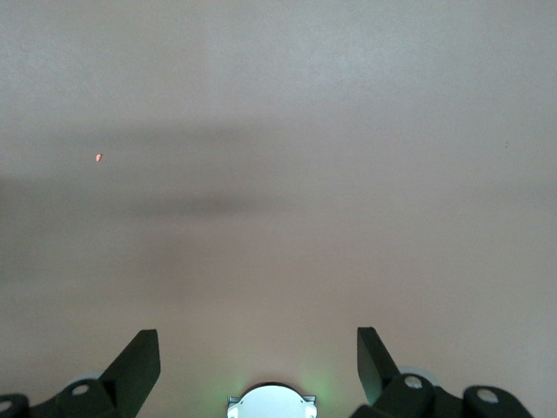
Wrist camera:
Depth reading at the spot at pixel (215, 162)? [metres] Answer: About 0.533 meters from the camera.
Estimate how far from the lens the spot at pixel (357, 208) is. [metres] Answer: It's roughly 0.562 meters from the lens.
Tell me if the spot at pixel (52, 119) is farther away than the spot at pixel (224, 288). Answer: No
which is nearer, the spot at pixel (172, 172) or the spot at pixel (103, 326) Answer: The spot at pixel (172, 172) is closer to the camera.
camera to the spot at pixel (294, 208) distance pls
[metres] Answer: About 0.561 meters.
